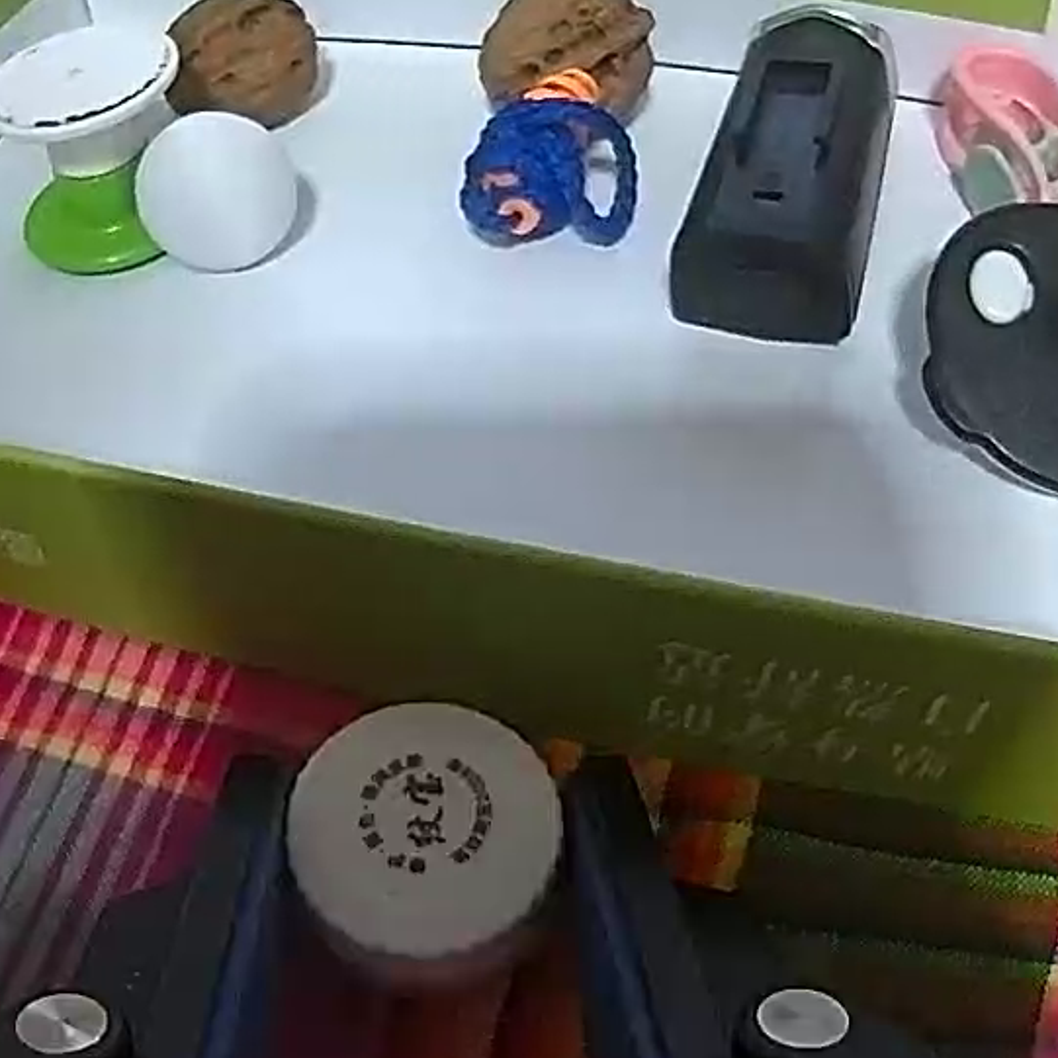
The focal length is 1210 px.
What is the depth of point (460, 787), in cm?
11.1
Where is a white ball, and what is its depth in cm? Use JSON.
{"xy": [221, 198], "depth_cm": 17.9}
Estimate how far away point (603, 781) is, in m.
0.113
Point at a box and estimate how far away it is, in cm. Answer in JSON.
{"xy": [384, 462], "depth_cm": 16.2}
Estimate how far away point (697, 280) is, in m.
0.165
